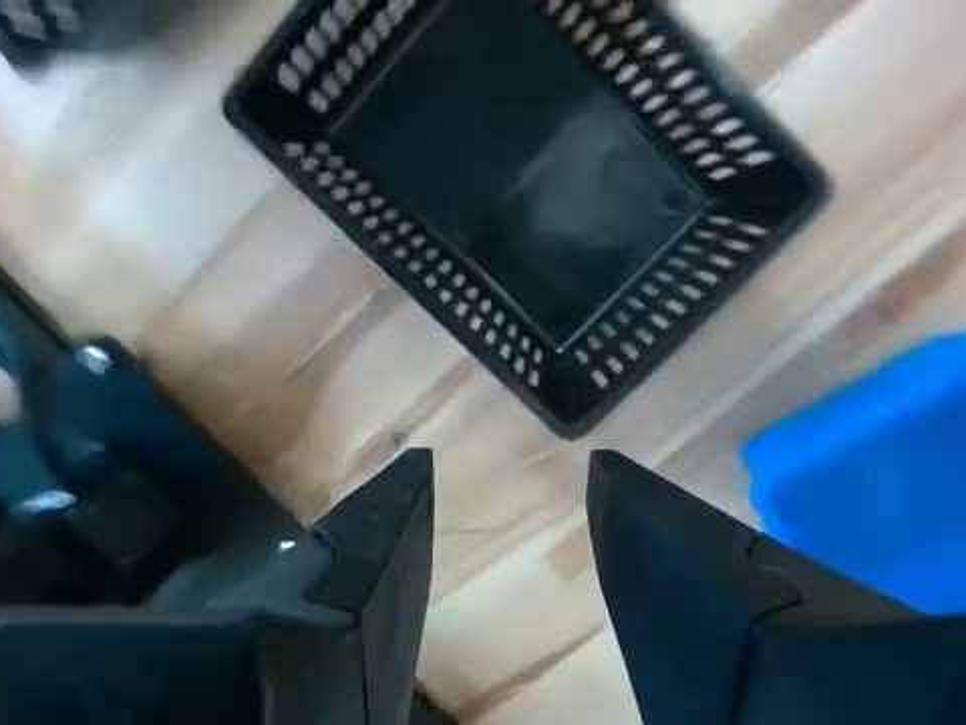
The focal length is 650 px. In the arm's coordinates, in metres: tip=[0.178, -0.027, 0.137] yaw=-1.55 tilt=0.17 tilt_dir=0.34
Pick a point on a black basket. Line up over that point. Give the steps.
Black basket: pixel (524, 139)
Going straight down, the gripper lands at: (513, 369)
Offset right in the image ~ 0.005 m
Offset up in the image ~ 0.078 m
Image right, in the arm's axes = (cos(yaw), sin(yaw)) = (cos(-1.55), sin(-1.55)) = (0.021, -1.000)
Image up, in the arm's axes = (-sin(yaw), cos(yaw)) = (1.000, 0.021)
Move = offset right * image right + offset up * image up = 0.005 * (0.021, -1.000) + 0.078 * (1.000, 0.021) = (0.078, -0.003) m
Target = tip + move = (0.178, -0.027) + (0.078, -0.003) = (0.256, -0.030) m
Distance to move = sqrt(0.078**2 + (-0.003)**2) = 0.078 m
Lined up before the move (within 0.02 m)? 0.078 >= 0.02, so no
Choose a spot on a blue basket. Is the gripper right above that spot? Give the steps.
Blue basket: pixel (930, 474)
Going straight down, the gripper lands at: (513, 369)
Offset right in the image ~ 0.170 m
Offset up in the image ~ -0.054 m
Image right, in the arm's axes = (cos(yaw), sin(yaw)) = (cos(-1.55), sin(-1.55)) = (0.021, -1.000)
Image up, in the arm's axes = (-sin(yaw), cos(yaw)) = (1.000, 0.021)
Move = offset right * image right + offset up * image up = 0.170 * (0.021, -1.000) + (-0.054) * (1.000, 0.021) = (-0.050, -0.171) m
Target = tip + move = (0.178, -0.027) + (-0.050, -0.171) = (0.128, -0.198) m
Distance to move = sqrt((-0.050)**2 + (-0.171)**2) = 0.178 m
Lined up (within 0.02 m)? 0.178 >= 0.02, so no
